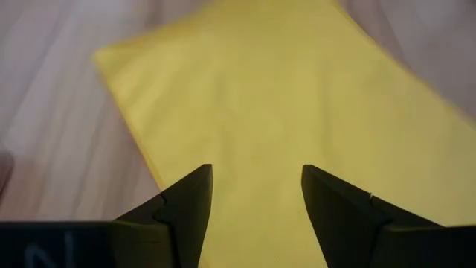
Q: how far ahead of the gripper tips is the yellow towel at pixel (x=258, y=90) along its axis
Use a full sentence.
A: The approach-axis offset between the TCP and the yellow towel at pixel (x=258, y=90) is 0.166 metres.
